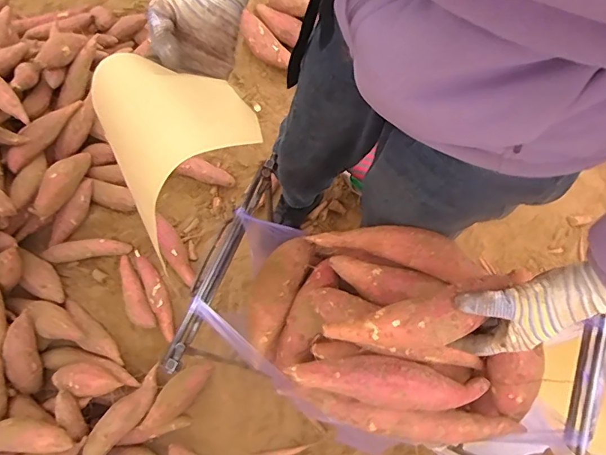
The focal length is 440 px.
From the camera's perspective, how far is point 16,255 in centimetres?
110.4

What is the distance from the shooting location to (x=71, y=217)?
1270mm

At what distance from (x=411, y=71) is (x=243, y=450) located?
1.074 metres

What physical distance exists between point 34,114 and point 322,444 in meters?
1.231

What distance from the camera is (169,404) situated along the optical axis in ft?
3.639

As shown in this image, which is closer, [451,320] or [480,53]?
[480,53]

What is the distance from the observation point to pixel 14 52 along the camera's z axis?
1.303 metres

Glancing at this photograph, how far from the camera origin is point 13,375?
1.082 metres

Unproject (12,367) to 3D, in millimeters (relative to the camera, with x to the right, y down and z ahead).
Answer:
(-699, 338, 1068)

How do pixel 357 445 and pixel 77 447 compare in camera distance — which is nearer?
pixel 357 445

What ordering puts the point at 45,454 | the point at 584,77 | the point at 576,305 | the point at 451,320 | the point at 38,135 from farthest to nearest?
the point at 38,135
the point at 45,454
the point at 451,320
the point at 576,305
the point at 584,77

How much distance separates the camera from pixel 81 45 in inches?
53.76

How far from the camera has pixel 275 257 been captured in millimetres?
642

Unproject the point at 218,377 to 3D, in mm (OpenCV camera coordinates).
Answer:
(-220, 388, 1150)

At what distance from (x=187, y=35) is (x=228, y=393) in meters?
0.928

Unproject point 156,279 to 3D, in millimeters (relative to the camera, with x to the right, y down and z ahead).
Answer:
(-399, 142, 1206)

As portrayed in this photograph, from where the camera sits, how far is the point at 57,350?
1151 mm

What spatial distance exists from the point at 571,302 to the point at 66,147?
135.9cm

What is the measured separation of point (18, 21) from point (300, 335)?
1.637 m

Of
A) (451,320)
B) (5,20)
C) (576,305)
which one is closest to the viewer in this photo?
(576,305)

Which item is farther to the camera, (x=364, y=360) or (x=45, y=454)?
(x=45, y=454)

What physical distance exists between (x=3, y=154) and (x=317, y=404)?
118.0 centimetres

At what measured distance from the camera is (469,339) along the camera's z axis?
18.48 inches
